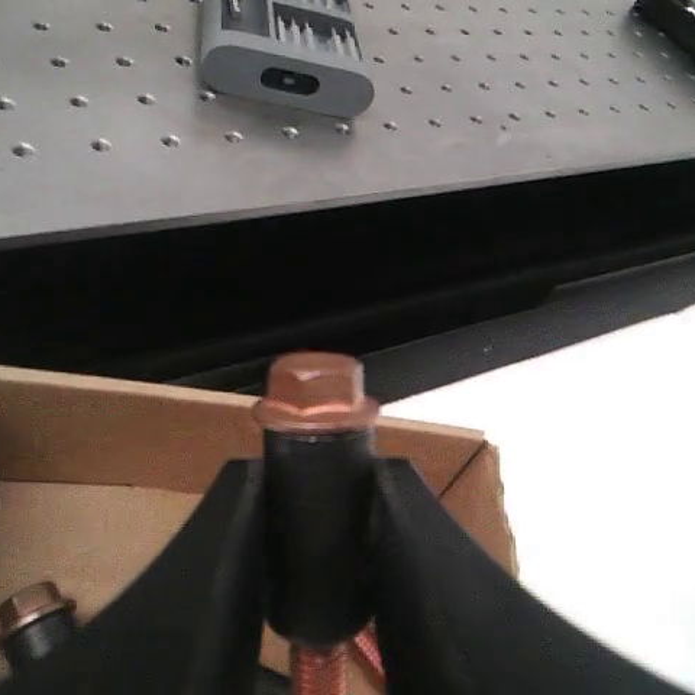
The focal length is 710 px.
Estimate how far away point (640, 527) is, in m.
0.277
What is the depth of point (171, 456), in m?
0.216
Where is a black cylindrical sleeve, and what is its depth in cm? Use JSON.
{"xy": [316, 558], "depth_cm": 10.5}
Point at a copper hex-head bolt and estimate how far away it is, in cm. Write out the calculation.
Position in the image: (316, 396)
Endpoints: (265, 392), (364, 392)
Apparent span = 364 - 265 = 99 px
True span ≈ 1.5 cm
Depth = focal length * true span / apparent span = 710 * 1.5 / 99 = 10.8 cm
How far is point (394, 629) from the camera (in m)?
0.096
